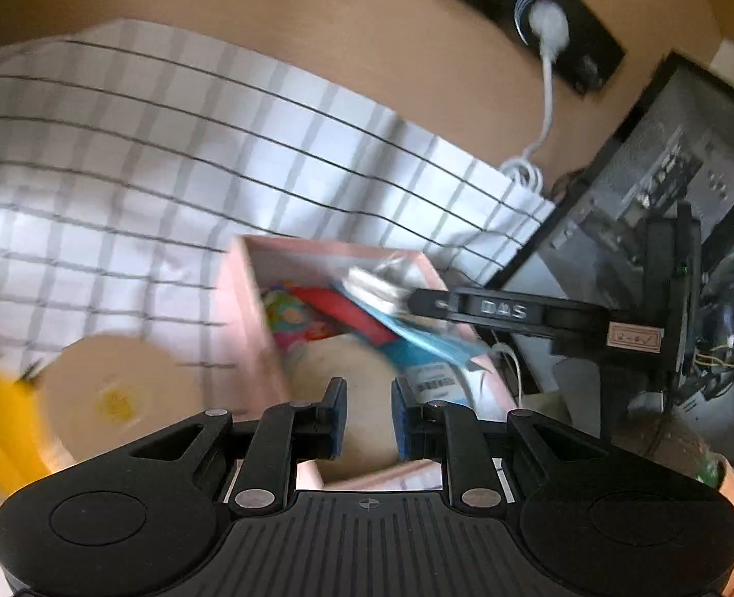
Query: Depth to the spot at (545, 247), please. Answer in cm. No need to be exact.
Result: around 40 cm
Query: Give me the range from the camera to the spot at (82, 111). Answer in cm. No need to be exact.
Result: around 22 cm
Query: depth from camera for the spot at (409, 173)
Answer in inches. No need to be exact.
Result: around 15 in
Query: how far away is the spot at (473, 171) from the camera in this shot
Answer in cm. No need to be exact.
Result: around 38 cm
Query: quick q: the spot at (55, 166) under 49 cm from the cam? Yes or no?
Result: yes
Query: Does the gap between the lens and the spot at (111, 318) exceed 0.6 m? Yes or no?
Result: no
